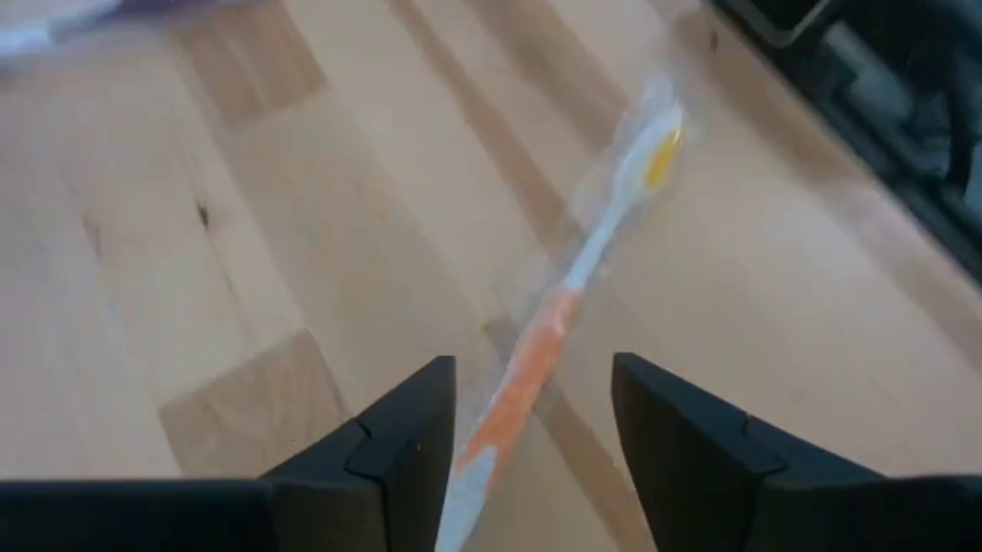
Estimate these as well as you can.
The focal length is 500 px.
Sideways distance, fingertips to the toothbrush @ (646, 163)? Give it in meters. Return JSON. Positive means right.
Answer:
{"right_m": 0.042}
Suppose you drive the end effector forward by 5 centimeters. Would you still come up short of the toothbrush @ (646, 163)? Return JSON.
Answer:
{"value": true}
